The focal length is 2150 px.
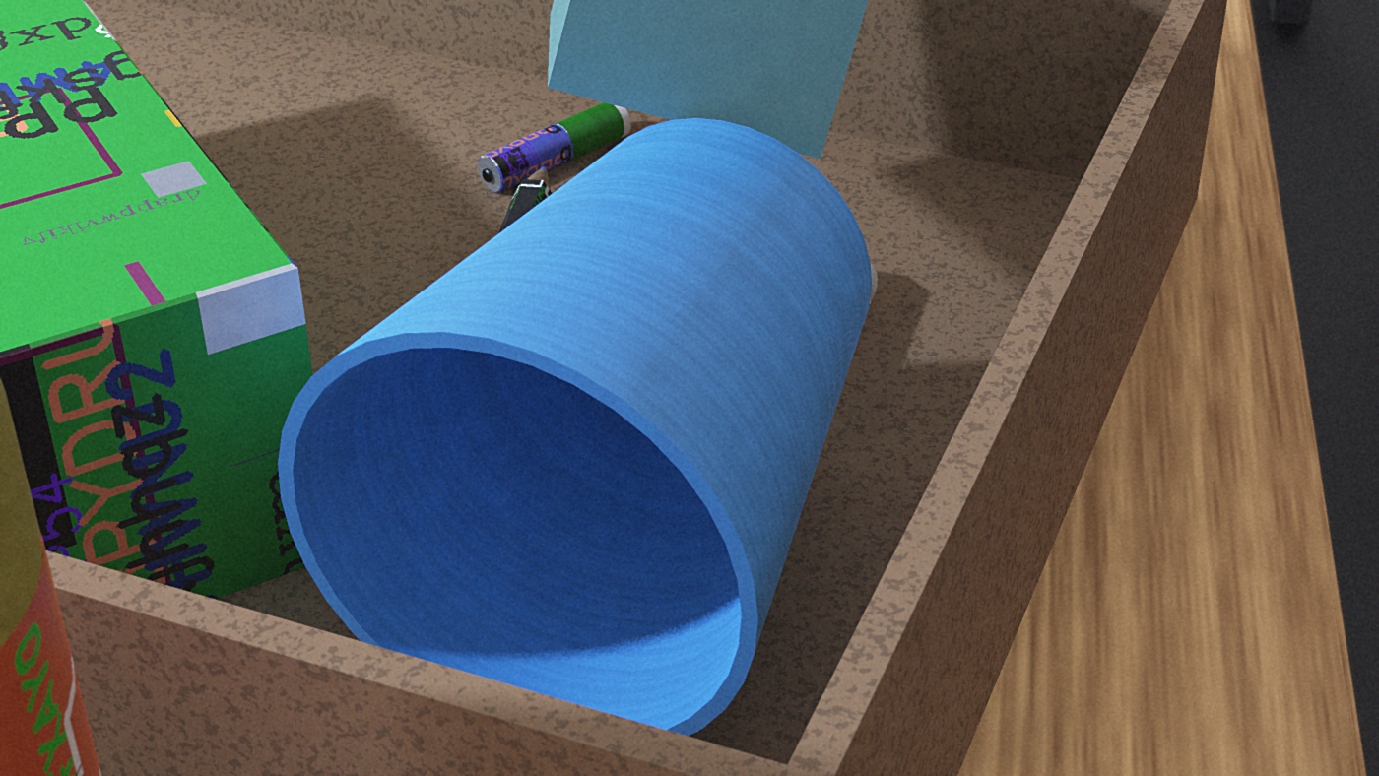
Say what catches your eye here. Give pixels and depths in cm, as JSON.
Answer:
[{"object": "battery", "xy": [554, 146], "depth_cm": 55.9}]

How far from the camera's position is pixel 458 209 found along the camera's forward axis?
1.806ft

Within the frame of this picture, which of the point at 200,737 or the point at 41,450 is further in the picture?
the point at 41,450

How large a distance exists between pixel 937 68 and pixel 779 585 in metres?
0.18

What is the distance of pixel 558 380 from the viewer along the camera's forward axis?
446 millimetres

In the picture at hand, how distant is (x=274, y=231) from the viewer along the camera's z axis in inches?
21.36

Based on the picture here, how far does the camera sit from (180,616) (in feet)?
1.06

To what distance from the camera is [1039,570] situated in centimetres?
43.7

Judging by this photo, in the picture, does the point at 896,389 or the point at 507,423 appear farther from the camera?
the point at 896,389

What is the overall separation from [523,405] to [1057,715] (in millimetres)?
123

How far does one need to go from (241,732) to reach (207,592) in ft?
0.34

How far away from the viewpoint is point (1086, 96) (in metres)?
0.55

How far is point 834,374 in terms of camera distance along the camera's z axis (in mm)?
407

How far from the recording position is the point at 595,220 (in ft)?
1.27

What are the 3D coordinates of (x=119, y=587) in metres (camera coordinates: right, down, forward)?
(-0.087, 0.030, 0.328)

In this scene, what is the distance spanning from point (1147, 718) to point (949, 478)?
0.293 feet

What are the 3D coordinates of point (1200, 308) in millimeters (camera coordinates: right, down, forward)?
(123, -19, 517)
